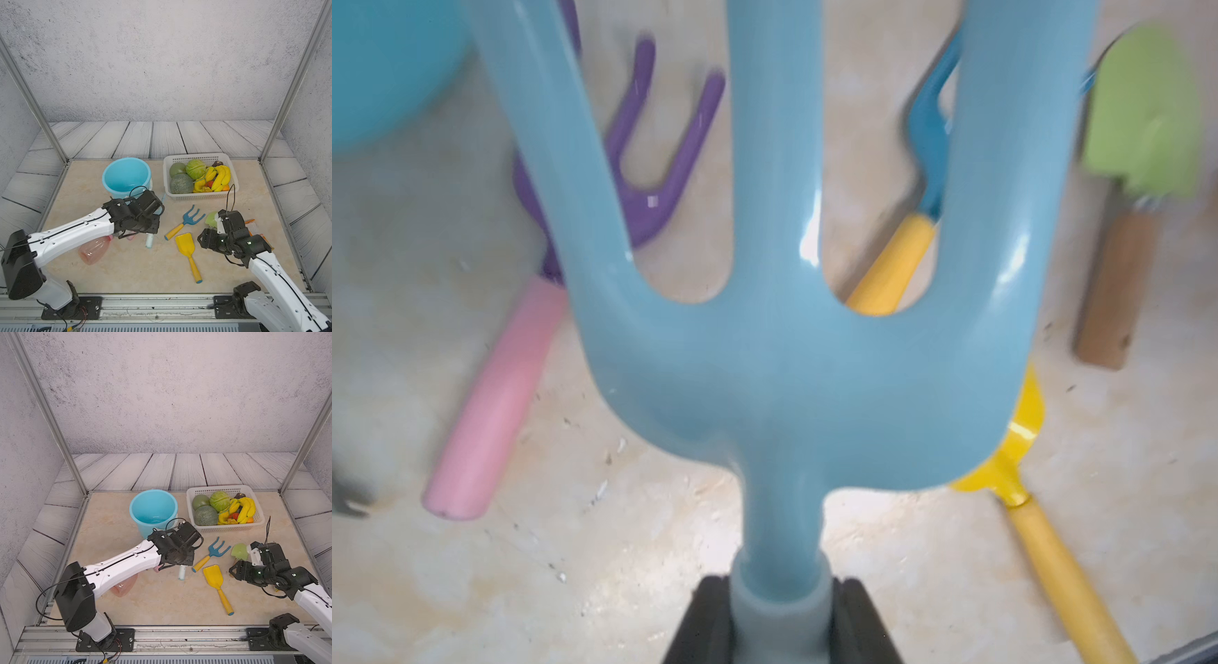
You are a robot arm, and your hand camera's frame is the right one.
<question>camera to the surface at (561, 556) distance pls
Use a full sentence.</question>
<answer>The picture puts the surface at (561, 556) at a depth of 8.6 inches.</answer>
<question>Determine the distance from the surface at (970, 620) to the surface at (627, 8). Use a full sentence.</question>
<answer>The segment joining the surface at (970, 620) and the surface at (627, 8) has a length of 13.4 inches.</answer>
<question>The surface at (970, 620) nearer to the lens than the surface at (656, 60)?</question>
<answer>No.</answer>
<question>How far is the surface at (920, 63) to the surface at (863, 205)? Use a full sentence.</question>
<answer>Measured in 3D, the distance from the surface at (920, 63) to the surface at (863, 205) is 2.9 inches.</answer>
